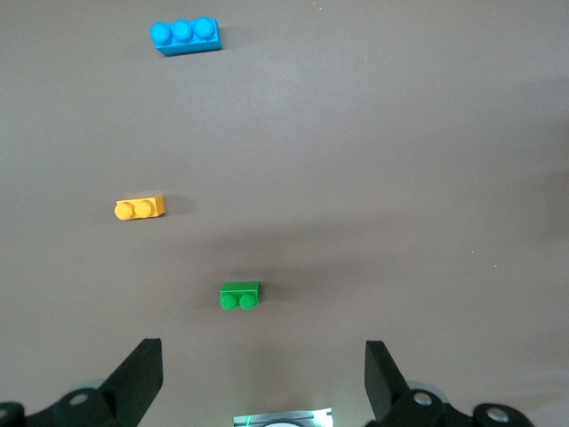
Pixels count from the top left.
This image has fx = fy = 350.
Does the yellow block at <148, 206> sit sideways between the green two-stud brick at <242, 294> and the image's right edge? no
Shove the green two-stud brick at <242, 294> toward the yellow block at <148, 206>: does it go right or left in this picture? left
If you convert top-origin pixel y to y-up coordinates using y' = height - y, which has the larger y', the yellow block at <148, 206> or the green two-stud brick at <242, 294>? the yellow block
